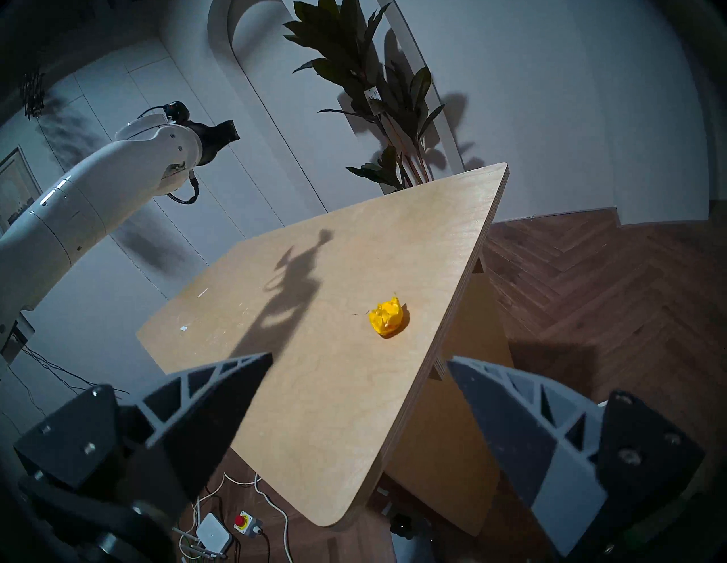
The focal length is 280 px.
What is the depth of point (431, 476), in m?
0.41
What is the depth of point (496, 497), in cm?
65.9
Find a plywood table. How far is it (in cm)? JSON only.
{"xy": [315, 412], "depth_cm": 25.2}
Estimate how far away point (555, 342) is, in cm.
93.0
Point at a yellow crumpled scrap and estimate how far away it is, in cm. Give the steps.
Pixel: (389, 317)
Opposite edges: (372, 326), (403, 309)
Span in the image = sqrt((403 - 372)**2 + (326 - 309)**2) = 35 px
Real span ~ 3.6 cm
Distance = focal length * real span / span in the image = 280 * 3.6 / 35 = 28.8 cm
